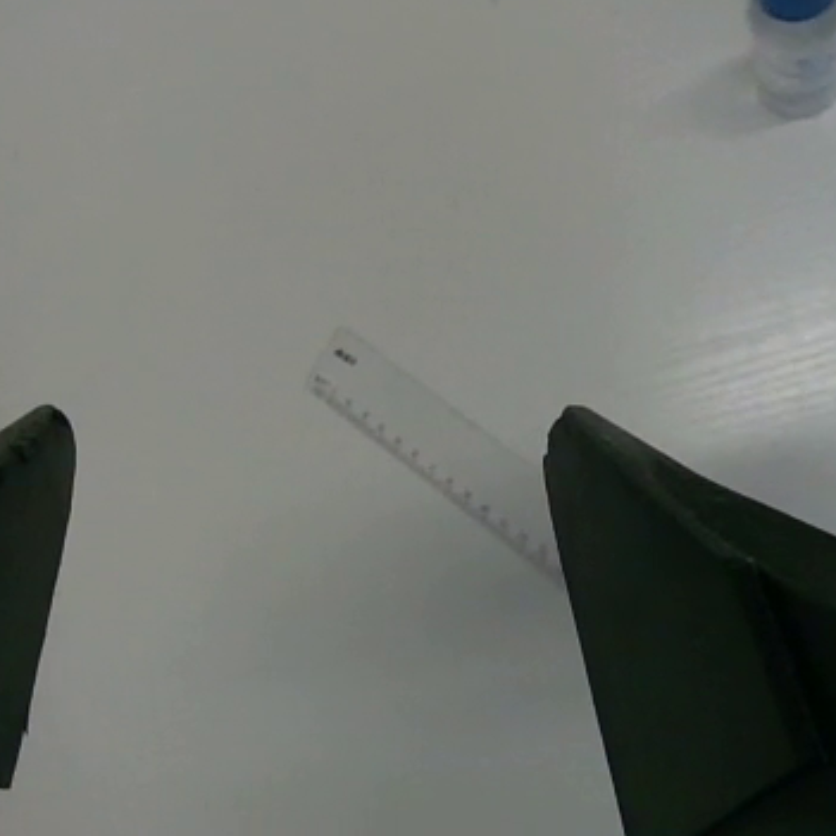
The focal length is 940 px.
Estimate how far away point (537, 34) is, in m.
0.42
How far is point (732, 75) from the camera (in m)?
0.38
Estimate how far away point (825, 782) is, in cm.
6.8
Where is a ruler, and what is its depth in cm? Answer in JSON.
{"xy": [477, 472], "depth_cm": 40.2}
